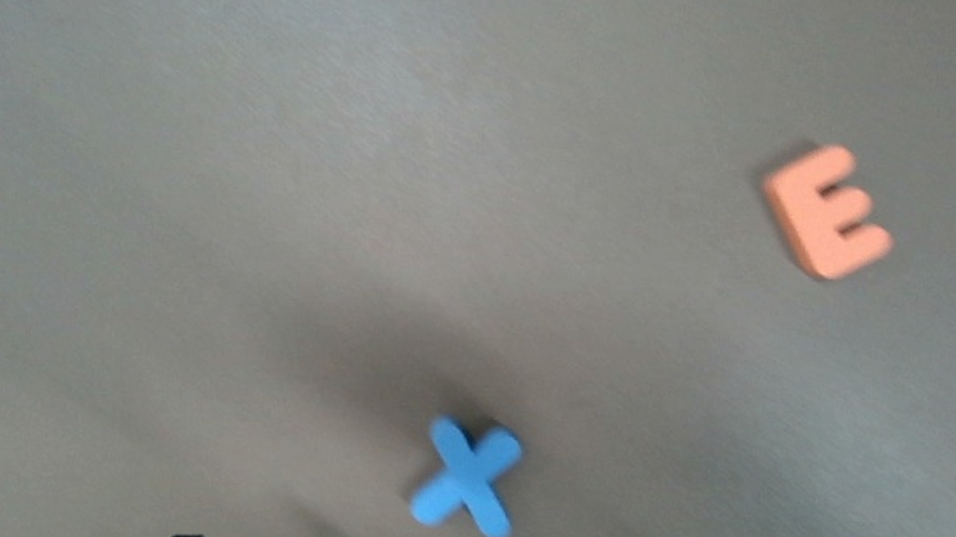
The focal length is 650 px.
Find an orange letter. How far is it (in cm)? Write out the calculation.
Location: (819, 214)
Edges: (800, 158), (856, 268)
Span in pixels = √((856 − 800)² + (268 − 158)²) = 123 px
Actual span ≈ 3.3 cm
Distance from the camera = focal length × actual span ÷ span in pixels = 650 × 3.3 ÷ 123 = 17.4 cm
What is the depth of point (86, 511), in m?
0.208
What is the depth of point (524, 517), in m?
0.196
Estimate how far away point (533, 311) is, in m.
0.189
